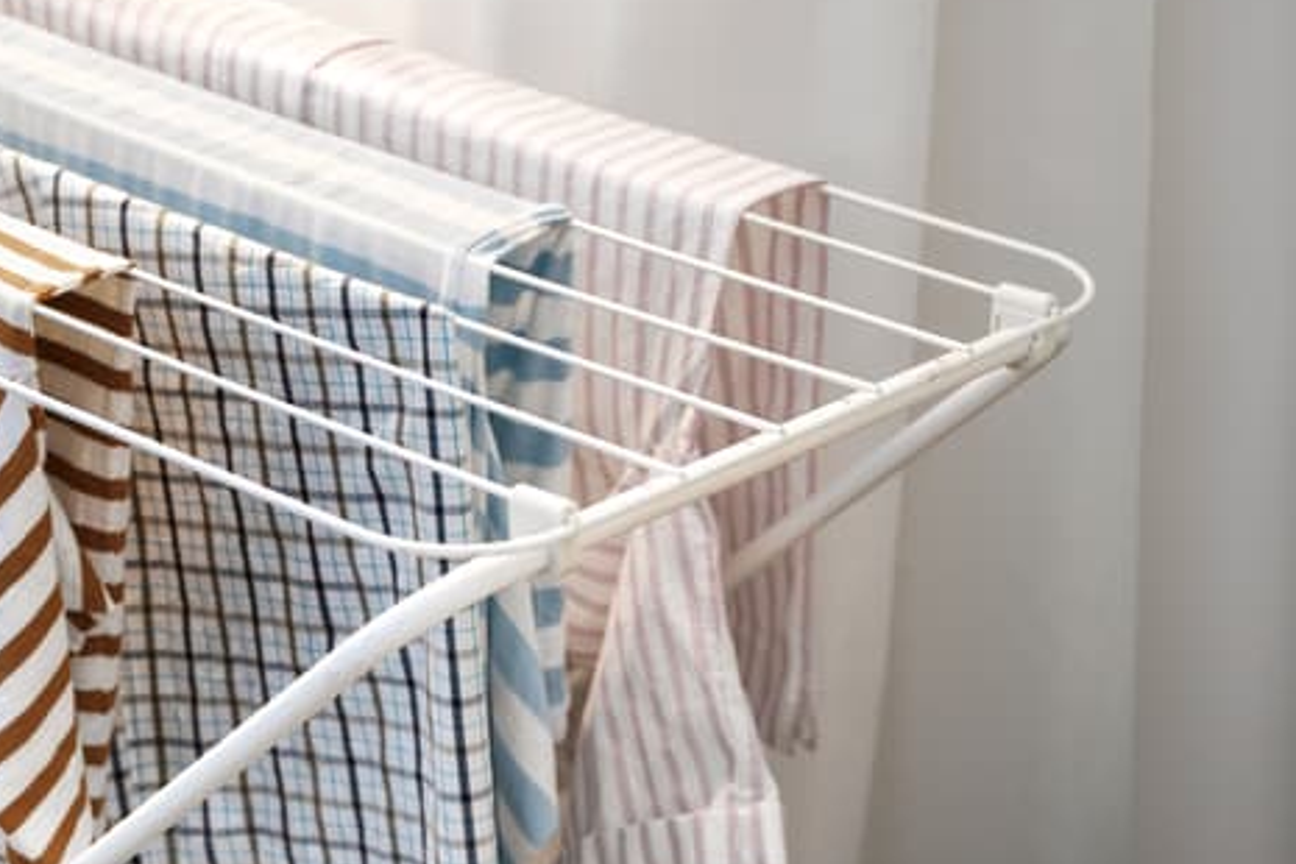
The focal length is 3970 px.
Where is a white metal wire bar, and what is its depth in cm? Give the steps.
Position in the image: (408, 374)
Opposite edges: (129, 274), (670, 464)
Apparent span = sqrt((670 - 129)^2 + (464 - 274)^2) = 573 px
Actual span: about 43.0 cm
Depth = focal length * actual span / apparent span = 3970 * 43.0 / 573 = 297.9 cm
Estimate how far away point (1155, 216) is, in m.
3.927
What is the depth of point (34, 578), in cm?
312.7
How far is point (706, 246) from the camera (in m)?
3.384
